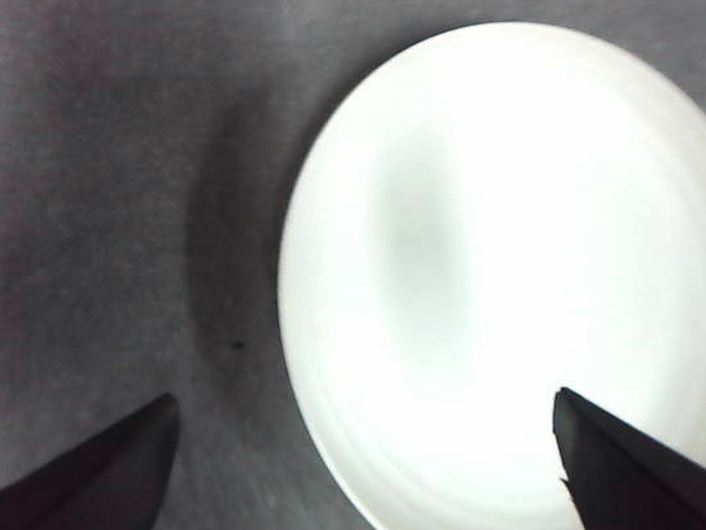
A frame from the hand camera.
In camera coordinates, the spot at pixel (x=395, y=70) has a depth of 21 cm.
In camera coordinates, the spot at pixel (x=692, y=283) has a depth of 25 cm.
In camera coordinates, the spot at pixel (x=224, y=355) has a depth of 20 cm.
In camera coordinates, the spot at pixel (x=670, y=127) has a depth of 26 cm.
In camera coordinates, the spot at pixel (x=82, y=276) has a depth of 20 cm.
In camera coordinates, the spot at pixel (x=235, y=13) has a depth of 22 cm.
